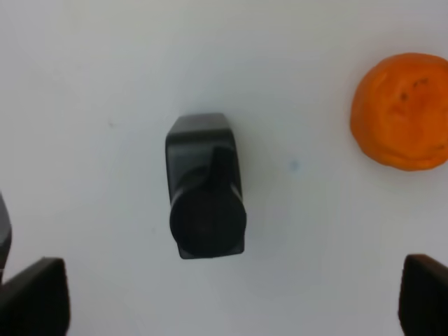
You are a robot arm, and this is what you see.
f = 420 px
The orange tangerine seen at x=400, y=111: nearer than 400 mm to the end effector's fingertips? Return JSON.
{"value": true}

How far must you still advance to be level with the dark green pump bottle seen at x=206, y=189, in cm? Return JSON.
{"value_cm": 5.9}

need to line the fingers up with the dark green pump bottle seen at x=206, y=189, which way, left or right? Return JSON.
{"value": "left"}

